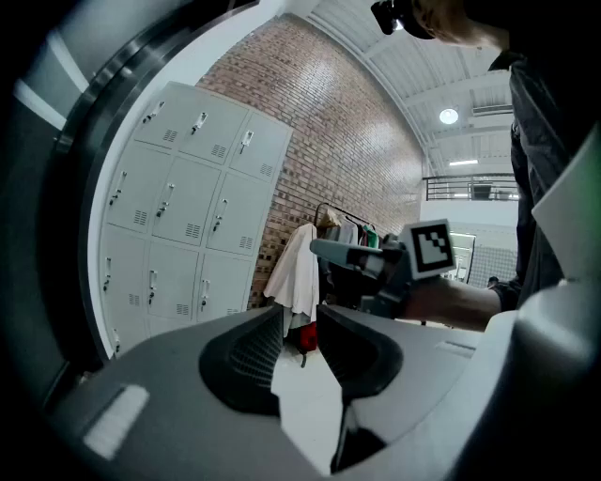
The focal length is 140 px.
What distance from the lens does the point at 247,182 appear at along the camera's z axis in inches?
29.63

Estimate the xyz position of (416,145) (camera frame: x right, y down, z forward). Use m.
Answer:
(3.917, -3.171, 3.466)

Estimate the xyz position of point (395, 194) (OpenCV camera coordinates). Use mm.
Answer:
(2008, -926, 2595)

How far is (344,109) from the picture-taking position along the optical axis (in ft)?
5.343

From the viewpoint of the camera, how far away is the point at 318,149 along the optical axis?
1476mm

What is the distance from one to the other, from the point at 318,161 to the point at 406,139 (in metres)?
3.605

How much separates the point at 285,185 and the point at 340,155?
93.3 centimetres

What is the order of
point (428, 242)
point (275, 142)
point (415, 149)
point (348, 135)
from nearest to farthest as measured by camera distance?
point (428, 242) → point (275, 142) → point (348, 135) → point (415, 149)

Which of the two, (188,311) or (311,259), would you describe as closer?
(188,311)

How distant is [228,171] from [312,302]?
109.2cm

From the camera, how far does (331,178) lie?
161.4 cm

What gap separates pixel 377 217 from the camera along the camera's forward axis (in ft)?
7.383

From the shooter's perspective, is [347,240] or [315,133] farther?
[315,133]

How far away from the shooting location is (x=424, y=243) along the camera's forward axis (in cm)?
12.9

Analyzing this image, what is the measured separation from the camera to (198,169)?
60.5 cm

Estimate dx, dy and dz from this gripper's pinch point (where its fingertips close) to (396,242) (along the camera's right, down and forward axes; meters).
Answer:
(0.112, -0.048, 0.047)

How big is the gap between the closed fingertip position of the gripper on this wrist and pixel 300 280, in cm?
98.9

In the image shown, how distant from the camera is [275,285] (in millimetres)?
1160

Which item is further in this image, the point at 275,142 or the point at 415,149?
the point at 415,149

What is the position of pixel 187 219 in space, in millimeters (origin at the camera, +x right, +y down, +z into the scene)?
(-579, -100, 610)

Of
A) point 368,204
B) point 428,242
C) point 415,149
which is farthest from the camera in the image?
point 415,149

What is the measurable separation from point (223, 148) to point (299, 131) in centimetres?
103.2

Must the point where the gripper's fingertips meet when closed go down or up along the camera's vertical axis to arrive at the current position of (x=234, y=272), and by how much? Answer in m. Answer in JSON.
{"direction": "down", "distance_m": 0.145}

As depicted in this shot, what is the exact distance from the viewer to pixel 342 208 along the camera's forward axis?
176.4 cm

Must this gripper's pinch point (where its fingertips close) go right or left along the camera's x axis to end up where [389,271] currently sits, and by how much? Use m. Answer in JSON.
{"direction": "right", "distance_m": 0.101}

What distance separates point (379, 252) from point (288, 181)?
4.359 ft

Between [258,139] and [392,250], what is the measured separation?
3.061 feet
